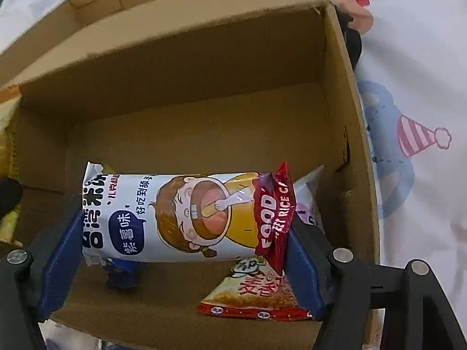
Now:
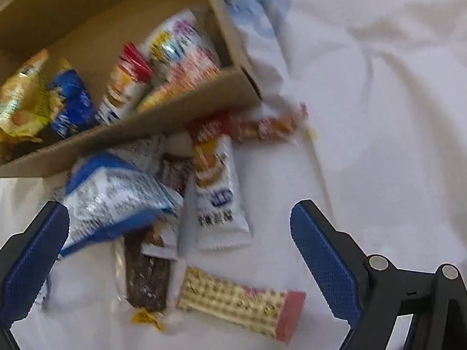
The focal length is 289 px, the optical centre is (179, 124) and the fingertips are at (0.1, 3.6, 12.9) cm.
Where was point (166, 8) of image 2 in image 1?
[265, 136]
